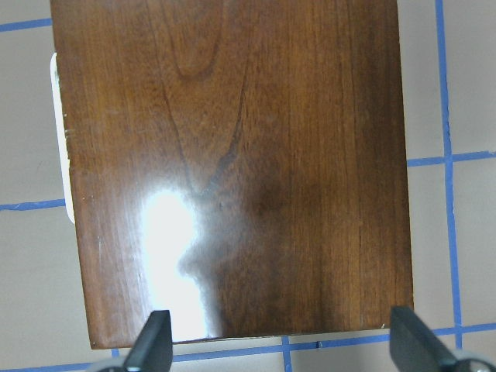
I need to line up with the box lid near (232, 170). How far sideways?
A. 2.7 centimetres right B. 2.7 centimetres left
B.
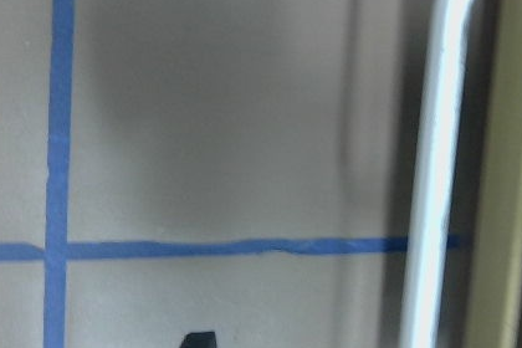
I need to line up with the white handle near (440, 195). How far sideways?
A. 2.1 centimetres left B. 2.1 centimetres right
B.
